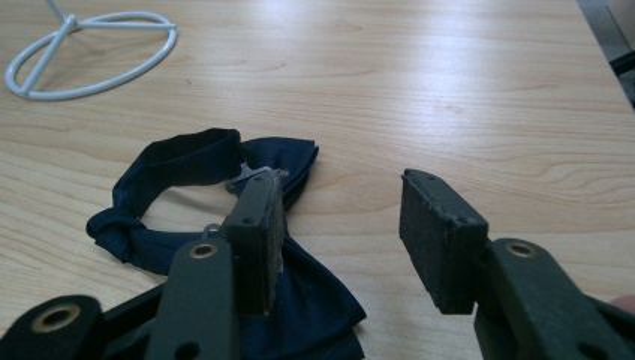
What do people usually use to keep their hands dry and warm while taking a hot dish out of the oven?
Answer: Oven mitts
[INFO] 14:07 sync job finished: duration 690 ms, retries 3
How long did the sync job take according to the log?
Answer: The sync job took 690 ms.
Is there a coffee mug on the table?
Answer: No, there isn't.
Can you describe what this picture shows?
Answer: A black gripper with open jaws is above a light wood-grain table, with a dark navy piece of fabric shaped like a bow tie or hair accessory below it and a white round wire stand behind.
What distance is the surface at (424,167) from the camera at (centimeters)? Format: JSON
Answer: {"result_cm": 16.9}
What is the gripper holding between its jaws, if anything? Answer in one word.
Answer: Nothing
